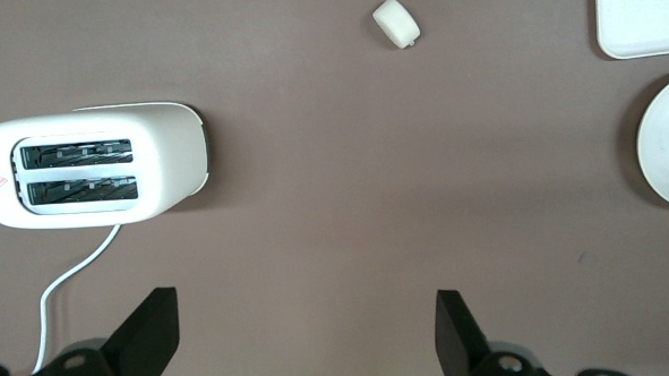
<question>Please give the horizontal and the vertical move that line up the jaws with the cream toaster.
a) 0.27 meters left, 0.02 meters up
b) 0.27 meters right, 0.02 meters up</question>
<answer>a</answer>
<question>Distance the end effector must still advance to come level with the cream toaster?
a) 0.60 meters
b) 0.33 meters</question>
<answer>b</answer>
